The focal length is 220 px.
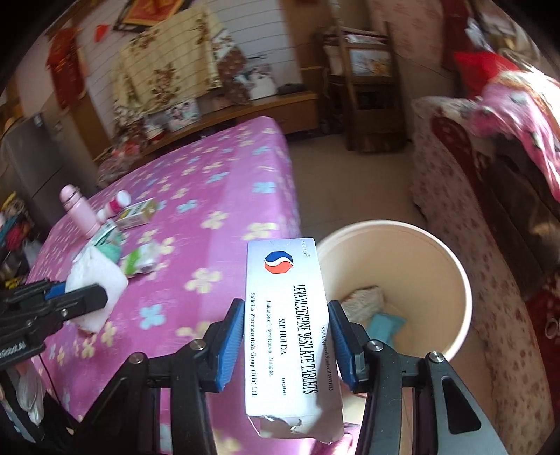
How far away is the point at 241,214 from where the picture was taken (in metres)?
0.30

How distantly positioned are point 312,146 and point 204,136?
779 mm

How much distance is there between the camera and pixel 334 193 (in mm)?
1008

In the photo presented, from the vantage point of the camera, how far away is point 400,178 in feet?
3.23

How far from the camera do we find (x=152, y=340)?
0.625ft

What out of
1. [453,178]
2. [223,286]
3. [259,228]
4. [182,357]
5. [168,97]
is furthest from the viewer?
[168,97]

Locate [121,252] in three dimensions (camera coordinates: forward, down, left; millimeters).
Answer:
(319, 11, 303)

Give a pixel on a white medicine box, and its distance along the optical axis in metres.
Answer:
(287, 336), 0.098 metres

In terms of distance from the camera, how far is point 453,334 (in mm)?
203

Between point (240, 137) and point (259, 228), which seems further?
point (240, 137)

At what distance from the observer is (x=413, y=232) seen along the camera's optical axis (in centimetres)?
31.1

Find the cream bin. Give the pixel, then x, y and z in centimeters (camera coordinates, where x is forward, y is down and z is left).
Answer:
(452, 266), at (25.7, 3.0, -26.0)

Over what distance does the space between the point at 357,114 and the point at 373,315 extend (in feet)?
3.66

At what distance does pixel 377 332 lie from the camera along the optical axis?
41.6 centimetres

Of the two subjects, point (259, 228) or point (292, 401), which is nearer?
point (292, 401)

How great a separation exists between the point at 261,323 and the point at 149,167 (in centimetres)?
82.9

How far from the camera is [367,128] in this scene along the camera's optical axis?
42.56 inches

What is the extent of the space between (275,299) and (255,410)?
59 mm

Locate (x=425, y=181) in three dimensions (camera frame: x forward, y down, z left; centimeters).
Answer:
(65.1, -24.3, -52.9)
